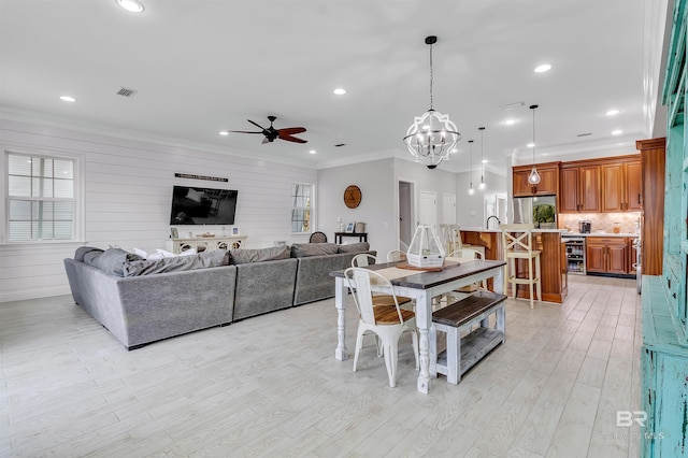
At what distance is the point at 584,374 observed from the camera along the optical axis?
8.44ft

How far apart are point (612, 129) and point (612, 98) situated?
1.95m

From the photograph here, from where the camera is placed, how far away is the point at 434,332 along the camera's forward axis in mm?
2533

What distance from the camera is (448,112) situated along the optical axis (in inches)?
197

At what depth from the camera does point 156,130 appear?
5926 millimetres

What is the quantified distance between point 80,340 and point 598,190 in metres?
8.87

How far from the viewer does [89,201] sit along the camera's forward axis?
552 centimetres

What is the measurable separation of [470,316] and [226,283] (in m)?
2.53

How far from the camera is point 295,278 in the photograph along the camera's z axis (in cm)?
439

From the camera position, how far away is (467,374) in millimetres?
2580

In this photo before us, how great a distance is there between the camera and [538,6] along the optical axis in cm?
259

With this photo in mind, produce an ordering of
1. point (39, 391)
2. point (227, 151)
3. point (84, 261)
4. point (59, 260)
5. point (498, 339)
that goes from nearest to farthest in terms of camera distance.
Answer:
point (39, 391) < point (498, 339) < point (84, 261) < point (59, 260) < point (227, 151)

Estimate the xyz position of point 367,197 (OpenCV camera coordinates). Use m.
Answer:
(0.55, -0.75, 7.89)

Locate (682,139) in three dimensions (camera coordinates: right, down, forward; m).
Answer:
(1.84, -0.49, 1.81)

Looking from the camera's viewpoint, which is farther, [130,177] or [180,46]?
[130,177]

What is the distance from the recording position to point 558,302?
4.68 m

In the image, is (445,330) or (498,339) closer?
(445,330)

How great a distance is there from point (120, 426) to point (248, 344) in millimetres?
1300

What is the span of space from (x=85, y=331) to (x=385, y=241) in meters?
5.54

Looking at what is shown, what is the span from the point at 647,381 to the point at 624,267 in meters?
6.86

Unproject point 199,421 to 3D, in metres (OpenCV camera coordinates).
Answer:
(-0.88, 1.17, 2.01)

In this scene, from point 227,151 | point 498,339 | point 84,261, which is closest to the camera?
point 498,339

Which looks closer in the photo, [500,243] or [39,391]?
[39,391]
